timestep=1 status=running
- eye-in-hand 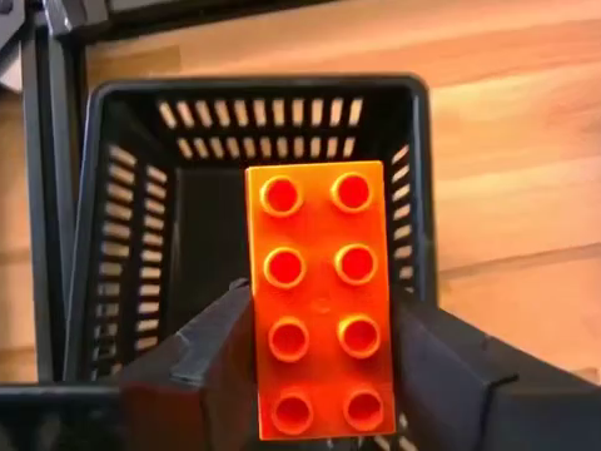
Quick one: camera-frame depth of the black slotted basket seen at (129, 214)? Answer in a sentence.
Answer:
The distance between the camera and the black slotted basket seen at (129, 214) comes out to 0.151m.
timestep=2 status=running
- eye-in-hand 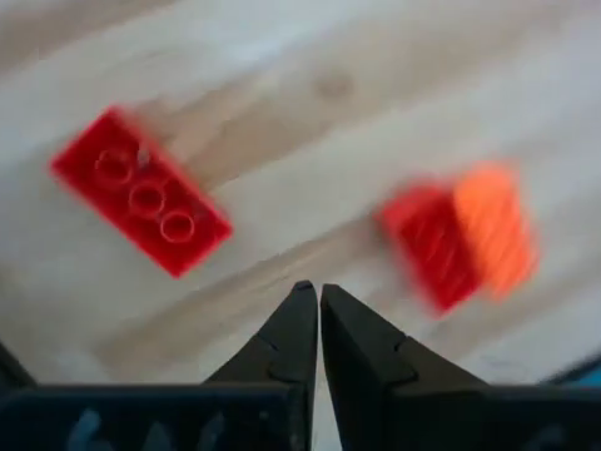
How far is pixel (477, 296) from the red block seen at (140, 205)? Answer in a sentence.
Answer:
The distance from pixel (477, 296) to the red block seen at (140, 205) is 0.195m.
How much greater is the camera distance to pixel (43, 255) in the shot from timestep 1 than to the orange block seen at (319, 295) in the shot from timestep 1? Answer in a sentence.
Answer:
With the orange block seen at (319, 295) in the shot from timestep 1 set to zero depth, pixel (43, 255) in the shot from timestep 1 sits at 0.067m.
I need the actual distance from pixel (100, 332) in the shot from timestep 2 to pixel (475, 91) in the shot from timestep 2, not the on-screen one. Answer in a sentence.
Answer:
A string stretched from pixel (100, 332) in the shot from timestep 2 to pixel (475, 91) in the shot from timestep 2 would measure 0.209m.
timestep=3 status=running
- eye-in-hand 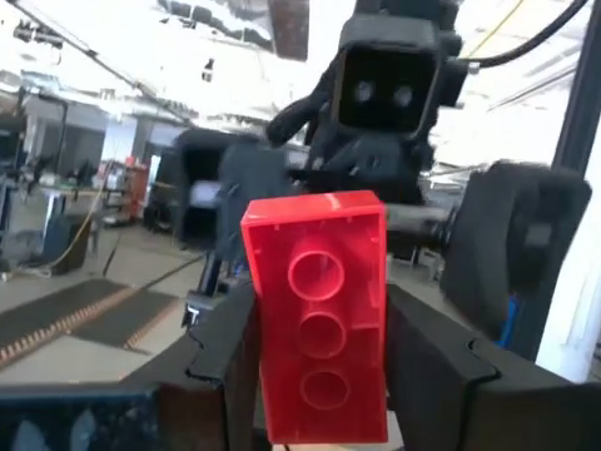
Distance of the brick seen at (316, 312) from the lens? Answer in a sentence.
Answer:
The brick seen at (316, 312) appears at a camera distance of 0.097m.
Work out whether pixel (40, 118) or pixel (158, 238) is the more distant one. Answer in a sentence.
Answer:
Comparing pixel (158, 238) and pixel (40, 118), the more distant object is pixel (158, 238).
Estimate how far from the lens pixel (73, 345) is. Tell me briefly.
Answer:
The distance from the camera to pixel (73, 345) is 2.691m.
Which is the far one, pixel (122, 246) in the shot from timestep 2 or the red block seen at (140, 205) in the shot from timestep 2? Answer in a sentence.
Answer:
Measured from the camera, the farther of pixel (122, 246) in the shot from timestep 2 and the red block seen at (140, 205) in the shot from timestep 2 is pixel (122, 246) in the shot from timestep 2.
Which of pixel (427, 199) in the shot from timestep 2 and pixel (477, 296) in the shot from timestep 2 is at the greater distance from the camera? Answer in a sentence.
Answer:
Of pixel (427, 199) in the shot from timestep 2 and pixel (477, 296) in the shot from timestep 2, the one sitting further away is pixel (477, 296) in the shot from timestep 2.
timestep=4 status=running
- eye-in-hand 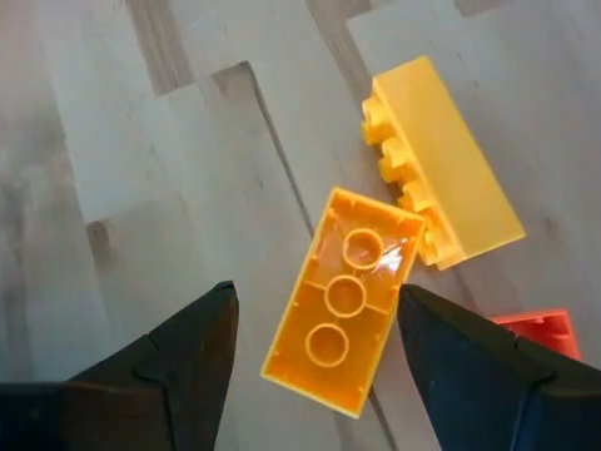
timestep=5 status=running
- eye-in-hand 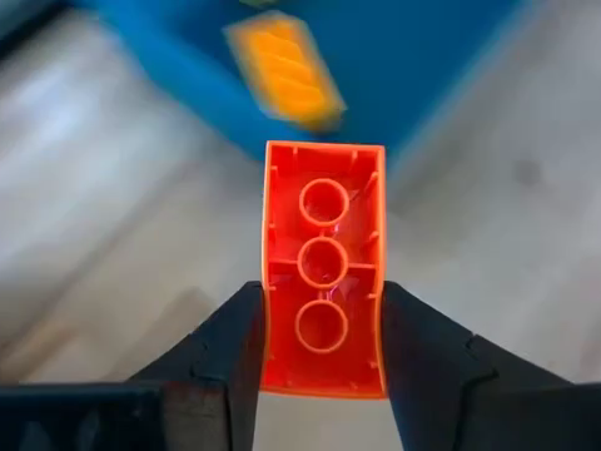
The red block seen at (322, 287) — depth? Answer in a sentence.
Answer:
From where the picture was taken, the red block seen at (322, 287) is about 0.097m away.
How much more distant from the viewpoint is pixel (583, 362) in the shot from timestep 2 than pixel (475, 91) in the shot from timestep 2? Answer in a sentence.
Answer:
Depth-wise, pixel (583, 362) in the shot from timestep 2 exceeds pixel (475, 91) in the shot from timestep 2 by 0.103m.
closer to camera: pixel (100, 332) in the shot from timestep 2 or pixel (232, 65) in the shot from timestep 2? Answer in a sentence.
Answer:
Of pixel (100, 332) in the shot from timestep 2 and pixel (232, 65) in the shot from timestep 2, the lower depth value goes to pixel (232, 65) in the shot from timestep 2.
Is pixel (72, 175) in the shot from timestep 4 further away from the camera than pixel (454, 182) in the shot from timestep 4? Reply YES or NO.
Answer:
YES
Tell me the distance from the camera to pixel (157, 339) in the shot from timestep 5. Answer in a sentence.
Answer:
From the lens, pixel (157, 339) in the shot from timestep 5 is about 0.190m away.
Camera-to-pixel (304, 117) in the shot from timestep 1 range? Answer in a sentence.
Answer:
Pixel (304, 117) in the shot from timestep 1 sits 0.147m from the camera.
